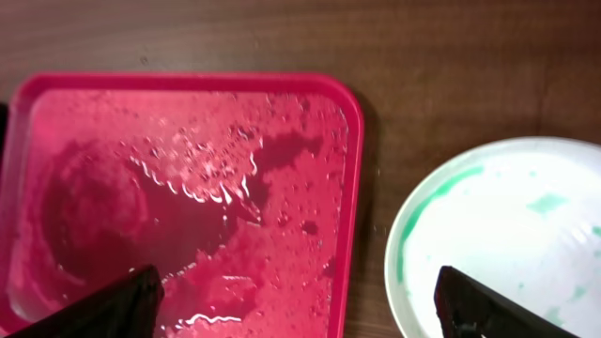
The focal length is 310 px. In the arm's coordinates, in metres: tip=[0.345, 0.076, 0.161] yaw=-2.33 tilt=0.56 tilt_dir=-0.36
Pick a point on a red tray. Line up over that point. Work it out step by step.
Red tray: at (199, 164)
Where the gripper would land: (344, 227)
Error right in the picture: about -0.141 m
Error up in the picture: about 0.054 m
Picture right, in the arm's axes = (cos(yaw), sin(yaw)) = (cos(-2.33), sin(-2.33)) = (-0.688, -0.725)
Picture up, in the arm's axes = (-sin(yaw), cos(yaw)) = (0.725, -0.688)
Move = error right * picture right + error up * picture up = -0.141 * (-0.688, -0.725) + 0.054 * (0.725, -0.688) = (0.136, 0.065) m
Target = tip + move = (0.345, 0.076) + (0.136, 0.065) = (0.481, 0.141) m
Distance to move = sqrt(0.136^2 + 0.065^2) = 0.151 m
Lined up to begin with (within 0.02 m)? 0.151 >= 0.02, so no
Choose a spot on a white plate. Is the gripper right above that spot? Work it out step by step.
White plate: at (500, 216)
Where the gripper would land: (344, 227)
Error right in the picture: about 0.114 m
Error up in the picture: about 0.012 m
Picture right, in the arm's axes = (cos(yaw), sin(yaw)) = (cos(-2.33), sin(-2.33)) = (-0.688, -0.725)
Picture up, in the arm's axes = (-sin(yaw), cos(yaw)) = (0.725, -0.688)
Move = error right * picture right + error up * picture up = 0.114 * (-0.688, -0.725) + 0.012 * (0.725, -0.688) = (-0.070, -0.091) m
Target = tip + move = (0.345, 0.076) + (-0.070, -0.091) = (0.275, -0.015) m
Distance to move = sqrt((-0.070)^2 + (-0.091)^2) = 0.115 m
Lined up (within 0.02 m)? 0.115 >= 0.02, so no
